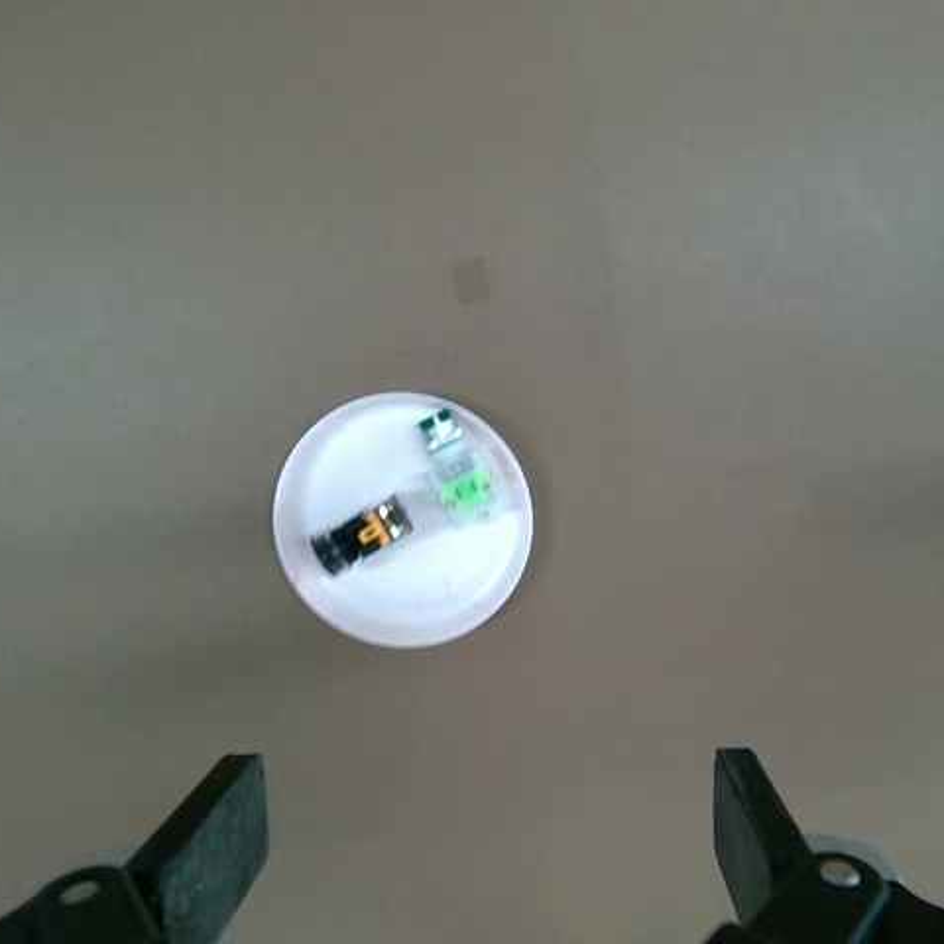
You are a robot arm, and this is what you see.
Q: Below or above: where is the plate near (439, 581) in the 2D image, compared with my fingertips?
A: above
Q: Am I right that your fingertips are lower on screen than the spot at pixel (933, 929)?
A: no
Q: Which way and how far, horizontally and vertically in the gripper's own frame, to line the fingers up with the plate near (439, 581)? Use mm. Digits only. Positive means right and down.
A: (-68, 48)
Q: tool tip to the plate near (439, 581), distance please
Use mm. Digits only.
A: 410
